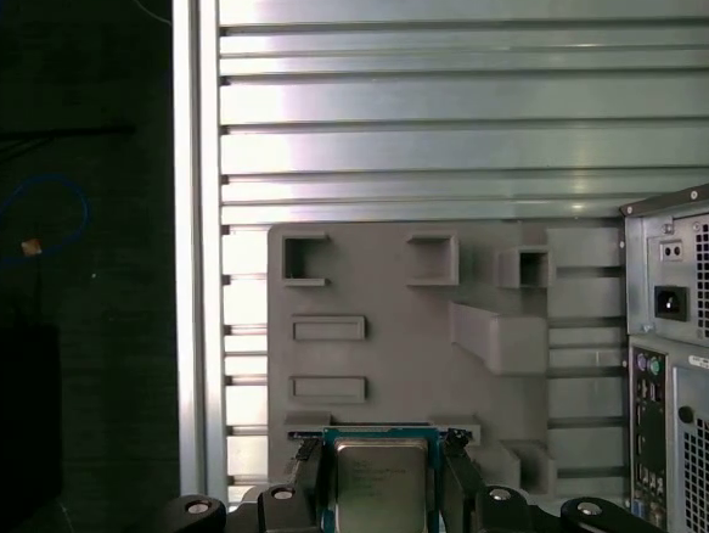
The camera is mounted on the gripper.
| sensor-to-grey moulded tray seen at [390, 301] distance | 37.7cm |
| the grey moulded tray seen at [390, 301]–the cpu seen at [383, 491] distance | 23.3cm |
| the cpu seen at [383, 491] range from camera | 14.8cm |
| the spot at [691, 499]–the spot at [568, 278] distance | 16.8cm |
| viewer distance to the spot at [691, 499] | 30.6cm |
